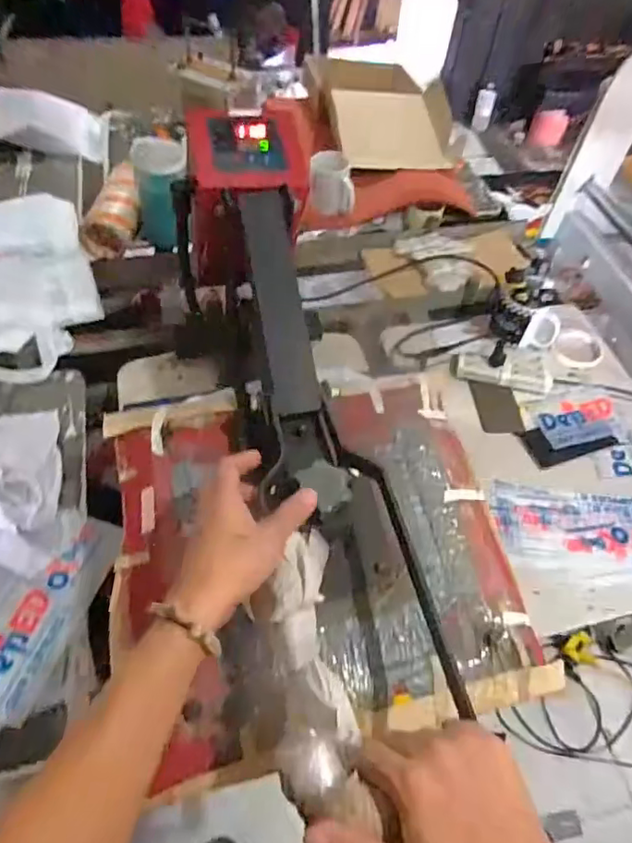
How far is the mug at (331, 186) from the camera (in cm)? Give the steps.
Edges: (331, 150), (331, 215)
Physical size ≈ 13.6 cm
Size in the image = 215 - 150 = 65 px
Focal length ≈ 560 px
Depth = focal length × physical size / size in the image = 560 × 13.6 / 65 = 117.2 cm
